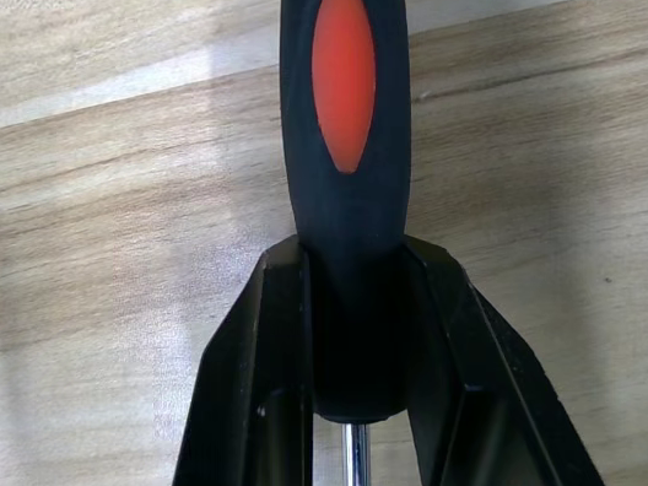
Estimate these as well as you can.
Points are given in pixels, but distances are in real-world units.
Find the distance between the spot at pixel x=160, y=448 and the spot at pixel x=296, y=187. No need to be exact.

3 inches

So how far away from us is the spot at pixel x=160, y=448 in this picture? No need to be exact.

5 inches

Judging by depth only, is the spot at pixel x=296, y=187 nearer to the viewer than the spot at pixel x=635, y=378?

yep

